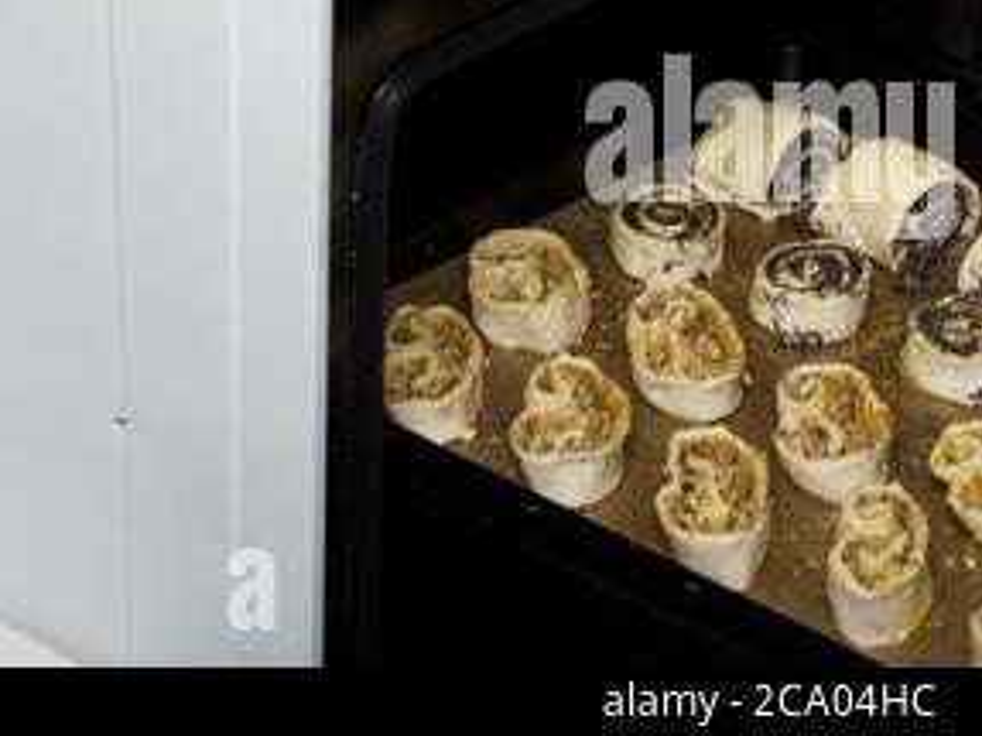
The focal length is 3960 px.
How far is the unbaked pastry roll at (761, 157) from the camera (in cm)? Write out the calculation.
Edges: (705, 128), (821, 179)
True span ≈ 5.3 cm
Apparent span = √((821 − 705)² + (179 − 128)²) = 127 px
Distance from the camera = focal length × true span ÷ apparent span = 3960 × 5.3 ÷ 127 = 165.3 cm
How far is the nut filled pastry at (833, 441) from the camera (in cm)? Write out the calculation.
Edges: (832, 361), (832, 504)
True span ≈ 5.4 cm
Apparent span = 504 − 361 = 143 px
Distance from the camera = focal length × true span ÷ apparent span = 3960 × 5.4 ÷ 143 = 149.5 cm
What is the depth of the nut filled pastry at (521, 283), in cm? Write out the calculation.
Edges: (467, 291), (591, 291)
True span ≈ 4.9 cm
Apparent span = 591 − 467 = 124 px
Distance from the camera = focal length × true span ÷ apparent span = 3960 × 4.9 ÷ 124 = 156.5 cm
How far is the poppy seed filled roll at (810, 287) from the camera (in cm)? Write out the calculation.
Edges: (748, 293), (871, 292)
True span ≈ 4.9 cm
Apparent span = √((871 − 748)² + (293 − 292)²) = 123 px
Distance from the camera = focal length × true span ÷ apparent span = 3960 × 4.9 ÷ 123 = 157.8 cm
